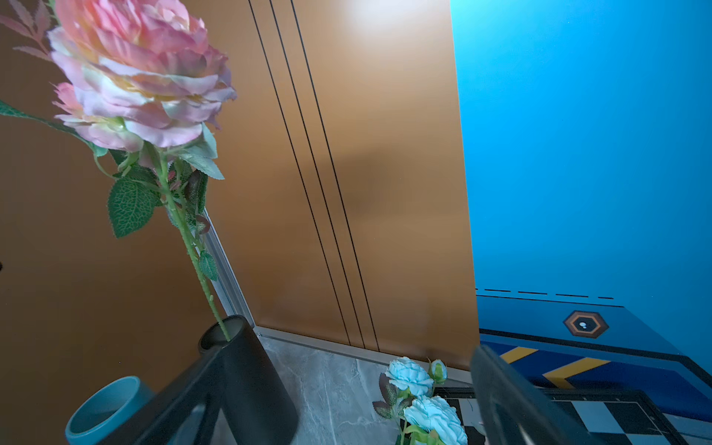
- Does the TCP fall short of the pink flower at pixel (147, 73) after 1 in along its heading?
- Yes.
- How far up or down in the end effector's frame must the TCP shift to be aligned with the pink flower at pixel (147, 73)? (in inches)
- 3.6 in up.
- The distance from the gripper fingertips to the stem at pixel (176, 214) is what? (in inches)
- 8.1 in.
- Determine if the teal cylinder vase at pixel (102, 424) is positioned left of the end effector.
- Yes.
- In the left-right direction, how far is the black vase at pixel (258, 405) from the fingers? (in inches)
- 5.3 in left.
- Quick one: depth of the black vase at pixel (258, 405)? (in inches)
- 14.4 in.
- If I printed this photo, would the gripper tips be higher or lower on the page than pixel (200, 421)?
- Higher.
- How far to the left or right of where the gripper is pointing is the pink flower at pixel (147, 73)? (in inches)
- 3.6 in left.
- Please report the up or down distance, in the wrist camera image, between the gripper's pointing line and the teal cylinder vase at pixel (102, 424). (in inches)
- 8.7 in down.
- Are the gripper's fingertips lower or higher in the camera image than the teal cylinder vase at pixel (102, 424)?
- Higher.
